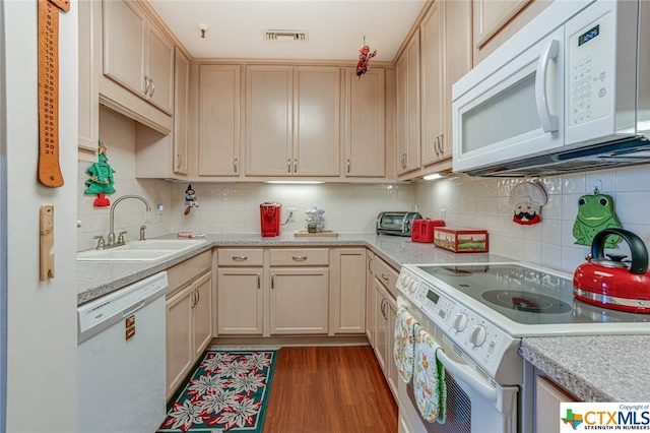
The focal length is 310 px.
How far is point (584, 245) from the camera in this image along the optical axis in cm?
114

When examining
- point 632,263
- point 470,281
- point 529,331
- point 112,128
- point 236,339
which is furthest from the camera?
point 236,339

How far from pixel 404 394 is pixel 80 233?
6.26 ft

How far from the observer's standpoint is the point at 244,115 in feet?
8.63

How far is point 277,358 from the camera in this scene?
232cm

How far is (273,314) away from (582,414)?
7.09 feet

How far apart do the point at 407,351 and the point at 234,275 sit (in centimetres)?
167

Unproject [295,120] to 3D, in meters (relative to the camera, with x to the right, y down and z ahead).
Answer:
(-0.25, -0.82, 2.64)

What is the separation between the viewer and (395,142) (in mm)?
2668

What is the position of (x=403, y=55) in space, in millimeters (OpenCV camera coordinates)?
(613, -1254, 2420)

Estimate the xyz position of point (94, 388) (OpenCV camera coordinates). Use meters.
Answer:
(-0.77, 0.57, 1.03)

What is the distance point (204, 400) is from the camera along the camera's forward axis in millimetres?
1793

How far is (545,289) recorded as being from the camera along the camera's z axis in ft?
3.31

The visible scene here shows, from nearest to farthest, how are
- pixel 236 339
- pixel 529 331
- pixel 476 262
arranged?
pixel 529 331
pixel 476 262
pixel 236 339

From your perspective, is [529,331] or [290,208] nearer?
[529,331]

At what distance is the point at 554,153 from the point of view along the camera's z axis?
0.87 meters

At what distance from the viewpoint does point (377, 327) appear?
2.11 meters

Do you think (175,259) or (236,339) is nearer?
(175,259)

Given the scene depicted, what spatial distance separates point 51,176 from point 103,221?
4.56ft

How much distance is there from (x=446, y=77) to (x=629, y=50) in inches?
43.6

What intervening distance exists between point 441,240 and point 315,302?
1.12 m

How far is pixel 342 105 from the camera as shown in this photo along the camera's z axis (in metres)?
2.67

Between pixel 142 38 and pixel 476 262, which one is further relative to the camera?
pixel 142 38
